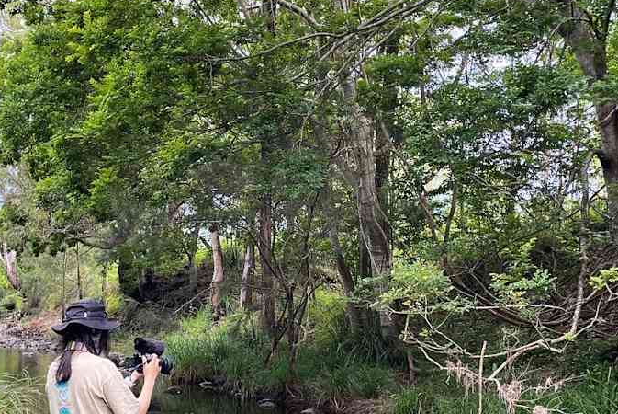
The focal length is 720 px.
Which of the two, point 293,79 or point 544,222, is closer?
point 544,222

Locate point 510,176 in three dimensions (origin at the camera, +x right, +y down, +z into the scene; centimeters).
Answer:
(243, -36, 896)

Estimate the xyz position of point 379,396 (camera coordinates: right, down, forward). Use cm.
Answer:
(127, 341, 1281)

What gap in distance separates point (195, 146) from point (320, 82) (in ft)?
8.12

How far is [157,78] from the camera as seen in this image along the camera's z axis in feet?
34.6

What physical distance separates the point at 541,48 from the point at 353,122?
463cm

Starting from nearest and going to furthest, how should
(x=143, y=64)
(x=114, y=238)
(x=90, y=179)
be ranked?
(x=143, y=64), (x=90, y=179), (x=114, y=238)

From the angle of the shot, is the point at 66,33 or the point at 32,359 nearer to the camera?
the point at 66,33

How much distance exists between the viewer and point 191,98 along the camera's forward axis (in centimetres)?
1102

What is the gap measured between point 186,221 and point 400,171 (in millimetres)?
4596

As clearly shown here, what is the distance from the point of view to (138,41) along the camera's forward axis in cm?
1055

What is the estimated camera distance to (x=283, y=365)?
15768mm

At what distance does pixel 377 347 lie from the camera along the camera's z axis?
568 inches

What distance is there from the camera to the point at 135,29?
35.3 ft

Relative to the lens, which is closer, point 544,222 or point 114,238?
point 544,222

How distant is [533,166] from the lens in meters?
8.77

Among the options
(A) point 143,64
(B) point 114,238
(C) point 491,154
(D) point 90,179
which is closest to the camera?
(C) point 491,154

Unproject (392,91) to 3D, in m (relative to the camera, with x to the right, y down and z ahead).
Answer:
(1.34, -1.84, 12.01)

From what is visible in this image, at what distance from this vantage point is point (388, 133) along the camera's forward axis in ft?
42.0

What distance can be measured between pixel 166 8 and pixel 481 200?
247 inches

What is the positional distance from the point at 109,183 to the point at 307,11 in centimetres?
505

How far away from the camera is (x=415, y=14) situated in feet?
35.9

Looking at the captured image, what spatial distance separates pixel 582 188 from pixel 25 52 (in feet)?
35.5
